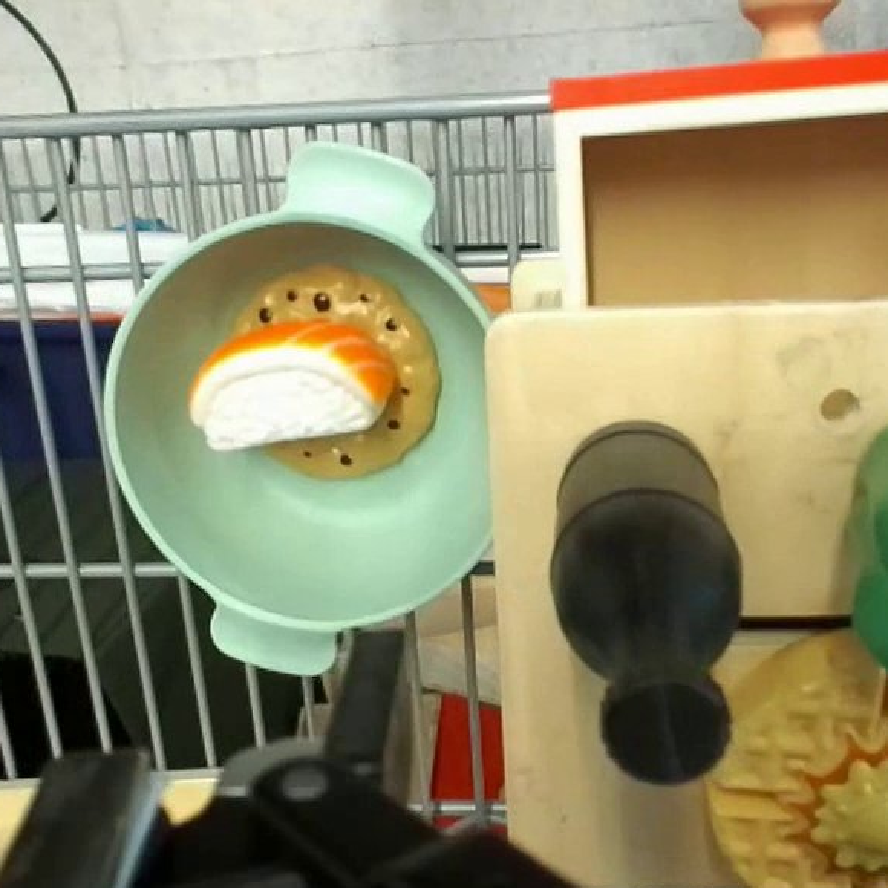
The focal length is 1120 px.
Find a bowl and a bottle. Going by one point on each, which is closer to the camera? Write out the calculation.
Bowl: at (288, 551), depth ≈ 35.2 cm
Bottle: at (649, 567), depth ≈ 18.2 cm
Comparison: 18.2 < 35.2
Closer to the camera: bottle
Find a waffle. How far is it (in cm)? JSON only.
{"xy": [868, 795], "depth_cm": 24.2}
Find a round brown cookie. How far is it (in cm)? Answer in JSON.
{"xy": [365, 437], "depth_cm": 34.5}
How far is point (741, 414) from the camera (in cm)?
24.3
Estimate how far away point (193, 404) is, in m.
0.321
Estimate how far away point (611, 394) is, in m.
0.243
